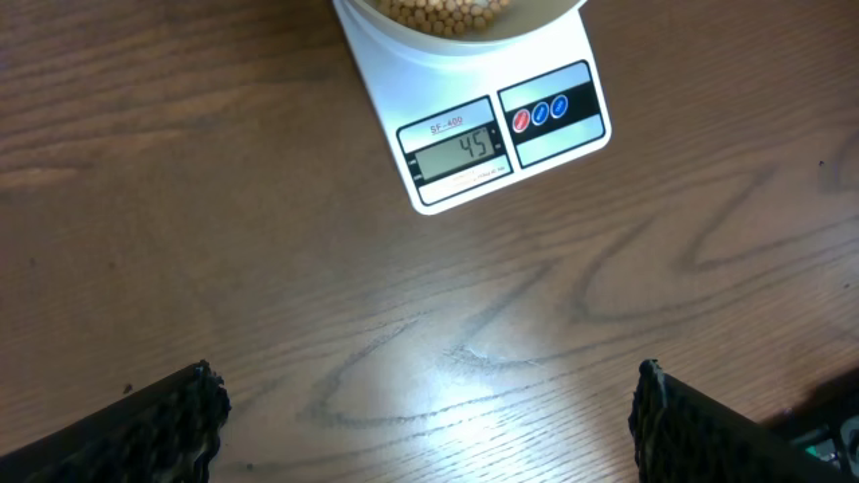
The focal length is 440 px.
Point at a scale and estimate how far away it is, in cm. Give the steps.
Location: (493, 114)
Edges: (376, 110), (584, 29)
Apparent size = sqrt((584 - 376)**2 + (110 - 29)**2) = 223 px
Physical size ~ 15.0 cm
Distance from the camera = focal length * physical size / apparent size = 440 * 15.0 / 223 = 29.6 cm
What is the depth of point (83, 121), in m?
0.280
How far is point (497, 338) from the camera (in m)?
0.324
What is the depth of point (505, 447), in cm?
33.2
